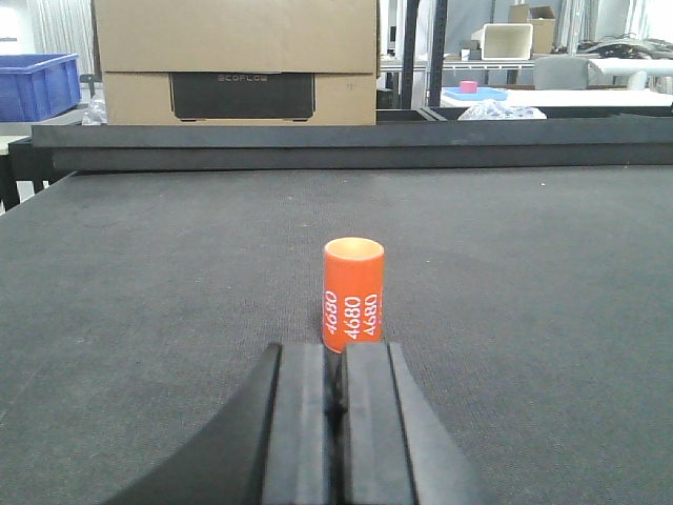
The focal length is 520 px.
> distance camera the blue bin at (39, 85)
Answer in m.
1.349
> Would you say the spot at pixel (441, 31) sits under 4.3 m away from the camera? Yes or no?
yes
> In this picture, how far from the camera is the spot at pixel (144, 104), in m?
0.860
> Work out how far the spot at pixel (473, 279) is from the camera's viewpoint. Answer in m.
0.511
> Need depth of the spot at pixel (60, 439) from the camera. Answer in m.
0.312
